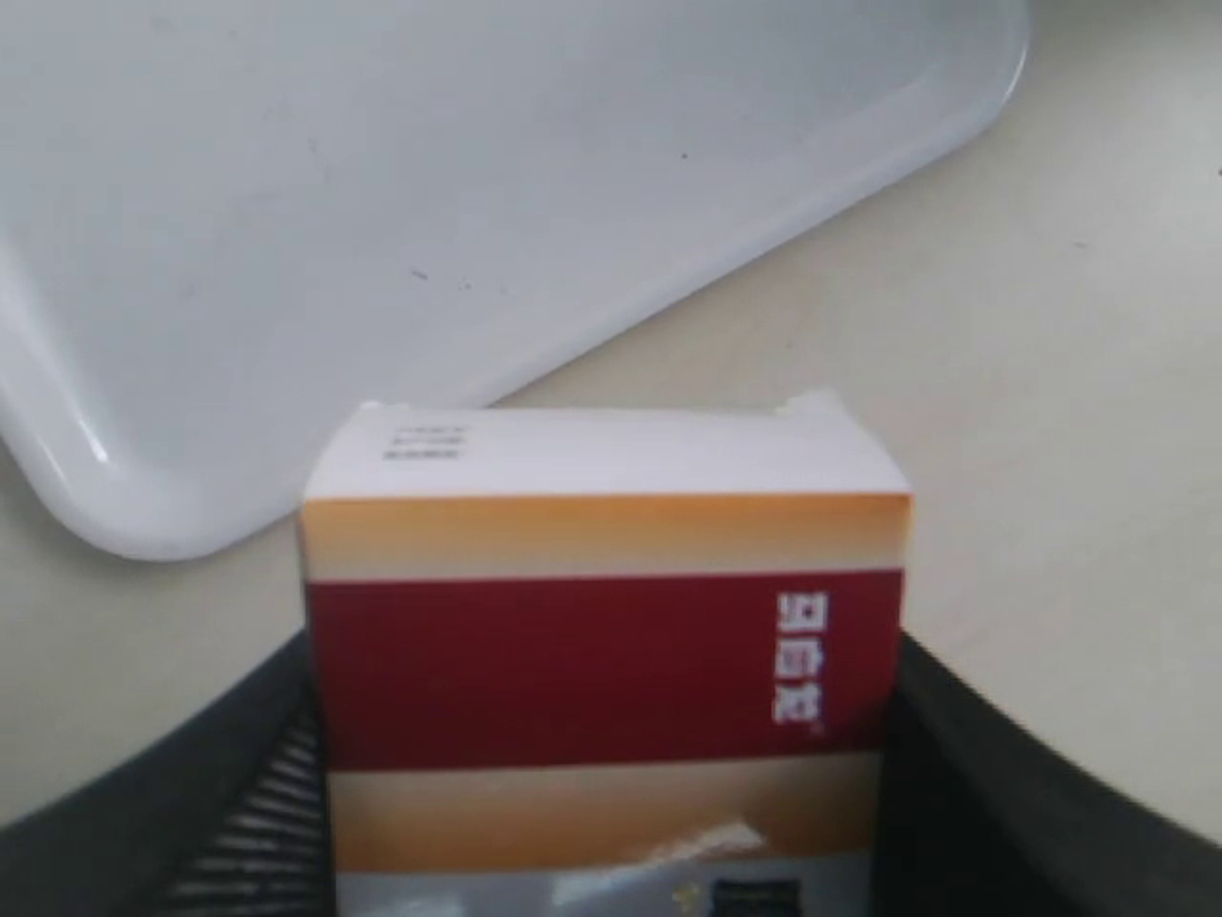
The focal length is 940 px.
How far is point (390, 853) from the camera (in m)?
0.094
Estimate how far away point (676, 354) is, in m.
0.235
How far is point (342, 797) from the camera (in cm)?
9.5
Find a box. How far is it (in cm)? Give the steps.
Location: (604, 631)
Edges: (316, 667), (897, 655)
Apparent span = sqrt((897 - 316)^2 + (667 - 655)^2) = 581 px
Real span: about 5.7 cm
Depth = focal length * real span / apparent span = 940 * 5.7 / 581 = 9.2 cm
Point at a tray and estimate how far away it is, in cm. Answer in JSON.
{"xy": [287, 211], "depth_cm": 22.2}
